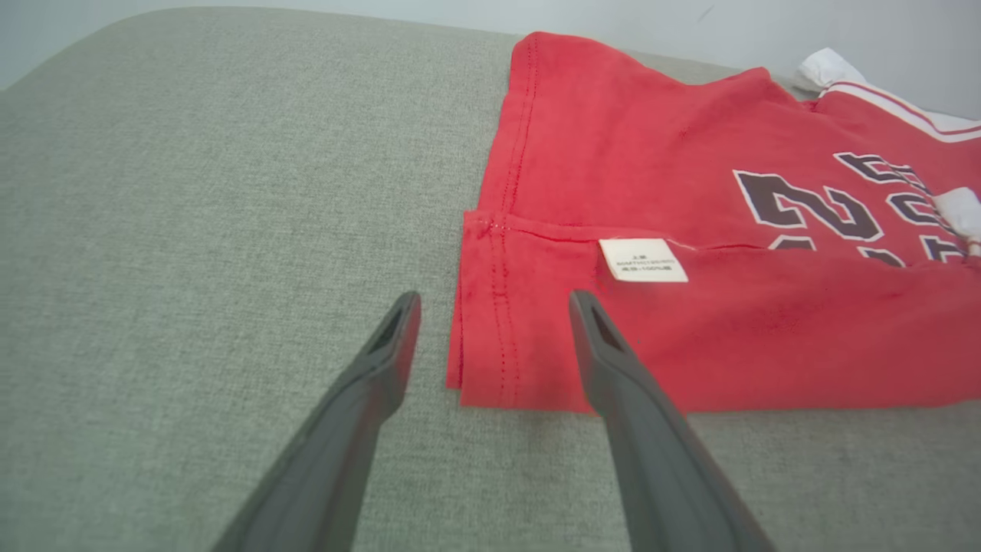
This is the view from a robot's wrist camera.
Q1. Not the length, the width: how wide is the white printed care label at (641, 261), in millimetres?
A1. 30 millimetres.

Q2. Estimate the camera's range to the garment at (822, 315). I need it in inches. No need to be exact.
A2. 6 inches.

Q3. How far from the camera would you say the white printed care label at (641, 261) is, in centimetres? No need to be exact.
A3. 15 centimetres.

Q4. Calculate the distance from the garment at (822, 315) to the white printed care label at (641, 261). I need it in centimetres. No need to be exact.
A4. 8 centimetres.

